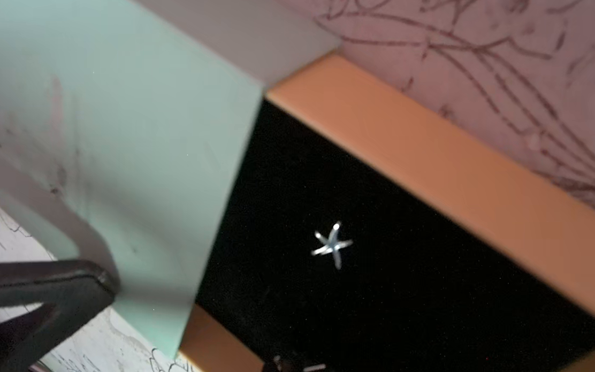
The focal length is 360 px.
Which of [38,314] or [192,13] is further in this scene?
[38,314]

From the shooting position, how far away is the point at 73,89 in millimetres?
75

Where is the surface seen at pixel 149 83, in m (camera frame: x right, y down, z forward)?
(-0.027, -0.017, 0.064)

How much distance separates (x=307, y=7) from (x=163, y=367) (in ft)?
0.638

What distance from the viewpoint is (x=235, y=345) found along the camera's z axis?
115mm

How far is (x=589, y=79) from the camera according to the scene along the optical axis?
0.067 m

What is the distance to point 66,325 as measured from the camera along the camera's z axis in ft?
0.340

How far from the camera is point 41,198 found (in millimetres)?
103

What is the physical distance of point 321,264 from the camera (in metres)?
0.084

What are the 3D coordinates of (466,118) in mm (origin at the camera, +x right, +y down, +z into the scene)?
(36, -13, 78)

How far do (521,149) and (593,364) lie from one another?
0.038 metres

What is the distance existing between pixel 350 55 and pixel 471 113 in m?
0.028

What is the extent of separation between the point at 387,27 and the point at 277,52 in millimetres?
27

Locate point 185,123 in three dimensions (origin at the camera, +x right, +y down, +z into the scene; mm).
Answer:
(-20, -11, 64)

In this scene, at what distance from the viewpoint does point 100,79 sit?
0.228 feet

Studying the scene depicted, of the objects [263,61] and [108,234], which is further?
[108,234]

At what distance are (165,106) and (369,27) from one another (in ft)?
0.151

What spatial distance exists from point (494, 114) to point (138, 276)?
9.3 centimetres

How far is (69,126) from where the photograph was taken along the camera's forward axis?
0.081 metres

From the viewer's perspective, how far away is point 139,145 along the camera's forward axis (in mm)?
73

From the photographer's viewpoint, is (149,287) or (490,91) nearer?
(490,91)
